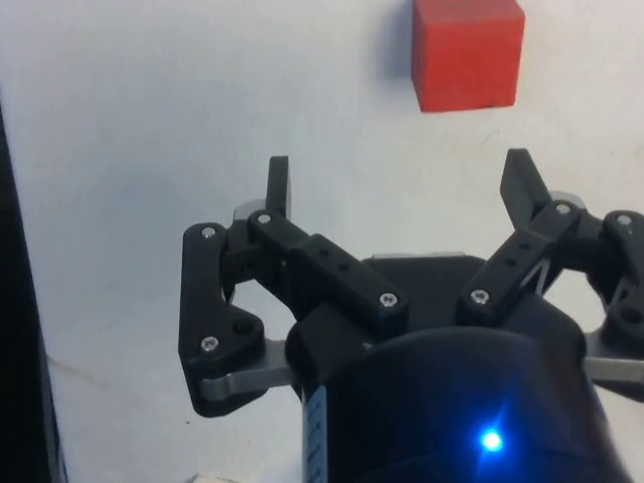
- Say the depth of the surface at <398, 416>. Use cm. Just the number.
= 11
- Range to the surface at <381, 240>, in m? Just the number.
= 0.45
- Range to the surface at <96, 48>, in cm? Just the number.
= 37
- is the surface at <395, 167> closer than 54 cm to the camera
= Yes
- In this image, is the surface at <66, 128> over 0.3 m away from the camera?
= Yes
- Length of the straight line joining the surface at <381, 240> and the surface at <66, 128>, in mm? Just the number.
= 228
